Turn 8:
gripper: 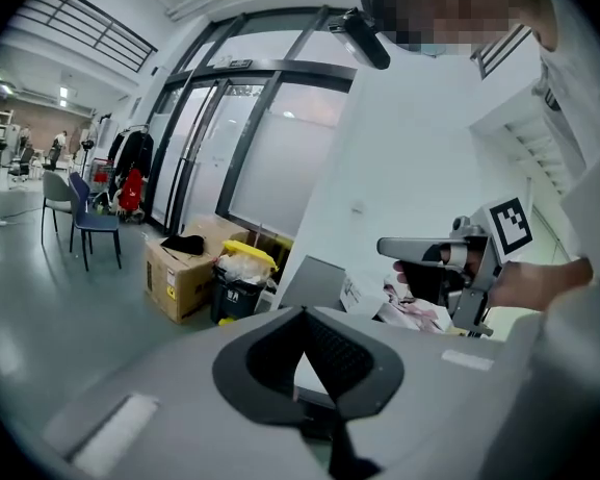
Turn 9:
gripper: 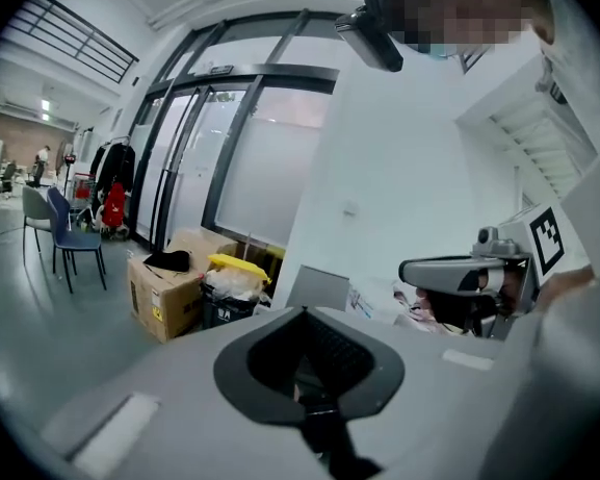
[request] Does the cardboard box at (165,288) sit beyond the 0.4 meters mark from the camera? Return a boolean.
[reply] true
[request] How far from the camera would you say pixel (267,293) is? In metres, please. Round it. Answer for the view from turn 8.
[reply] 1.6 meters
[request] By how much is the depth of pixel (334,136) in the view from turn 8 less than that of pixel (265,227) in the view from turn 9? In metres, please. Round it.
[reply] 0.5 meters
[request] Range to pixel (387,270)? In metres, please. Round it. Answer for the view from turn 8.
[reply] 1.2 meters
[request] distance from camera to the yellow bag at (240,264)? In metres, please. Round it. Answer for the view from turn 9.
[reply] 0.9 meters
